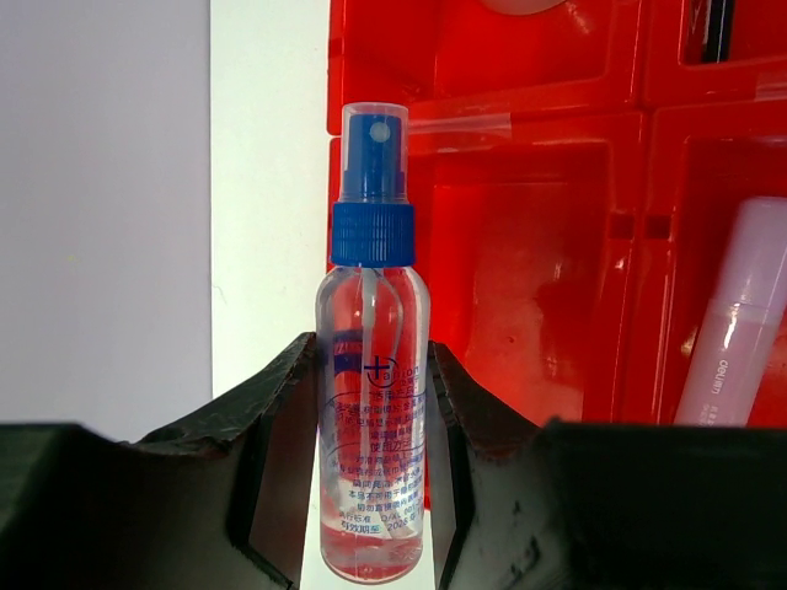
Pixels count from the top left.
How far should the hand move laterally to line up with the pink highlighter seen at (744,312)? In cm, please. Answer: right: 13.7 cm
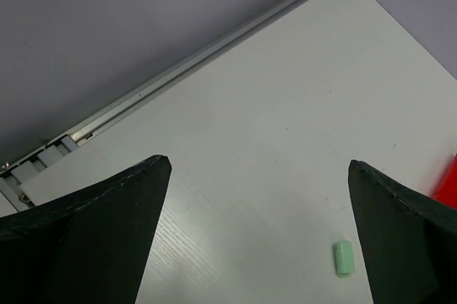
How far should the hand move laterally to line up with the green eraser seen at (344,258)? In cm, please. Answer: right: 10.1 cm
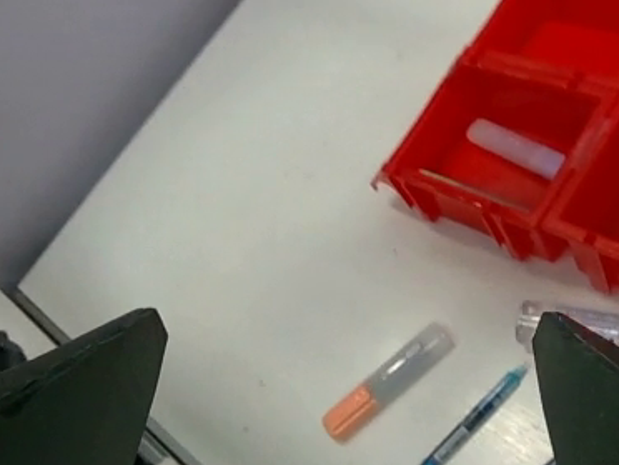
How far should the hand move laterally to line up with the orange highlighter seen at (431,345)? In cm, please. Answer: right: 5.1 cm
